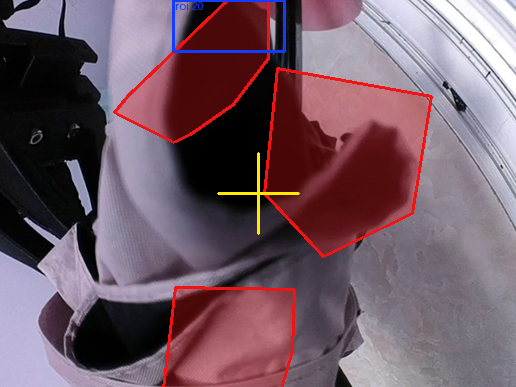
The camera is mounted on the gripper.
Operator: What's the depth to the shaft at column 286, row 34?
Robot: 8.1 cm
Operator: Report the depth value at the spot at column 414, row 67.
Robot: 18.1 cm
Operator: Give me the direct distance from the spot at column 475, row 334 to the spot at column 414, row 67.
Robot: 21.9 cm
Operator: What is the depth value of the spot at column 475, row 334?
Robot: 19.8 cm
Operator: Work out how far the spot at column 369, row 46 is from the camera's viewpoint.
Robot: 20.0 cm
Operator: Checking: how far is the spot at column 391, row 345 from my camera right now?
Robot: 27.2 cm
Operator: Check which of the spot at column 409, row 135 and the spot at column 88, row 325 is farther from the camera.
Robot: the spot at column 409, row 135
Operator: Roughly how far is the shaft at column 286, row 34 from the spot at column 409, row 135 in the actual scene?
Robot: 15.7 cm
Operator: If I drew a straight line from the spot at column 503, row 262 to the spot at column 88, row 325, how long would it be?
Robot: 24.2 cm
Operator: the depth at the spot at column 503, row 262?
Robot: 17.0 cm
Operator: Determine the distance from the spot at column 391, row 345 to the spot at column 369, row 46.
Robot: 27.8 cm
